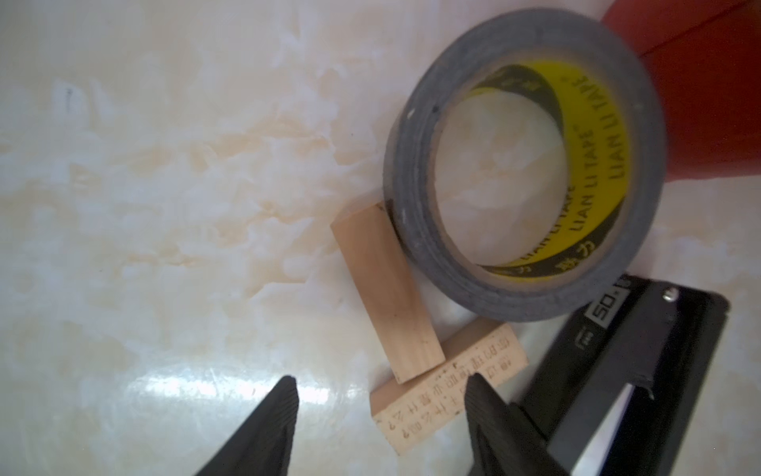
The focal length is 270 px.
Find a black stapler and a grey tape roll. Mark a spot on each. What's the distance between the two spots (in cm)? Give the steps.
Black stapler: pixel (637, 371), depth ≈ 12.1 cm
Grey tape roll: pixel (515, 296), depth ≈ 10.4 cm
Gap across the image ≈ 7.4 cm
Depth gap = 12.1 − 10.4 = 1.7 cm
Straight-line distance = √(gap across the image² + depth gap²) = √(7.4² + 1.7²) = 7.6 cm
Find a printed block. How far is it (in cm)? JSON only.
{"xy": [448, 382], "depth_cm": 12.3}
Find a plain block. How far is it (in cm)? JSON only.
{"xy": [387, 292], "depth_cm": 11.7}
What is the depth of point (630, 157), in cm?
10.2
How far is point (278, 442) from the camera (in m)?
0.081
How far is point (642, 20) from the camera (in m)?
0.105
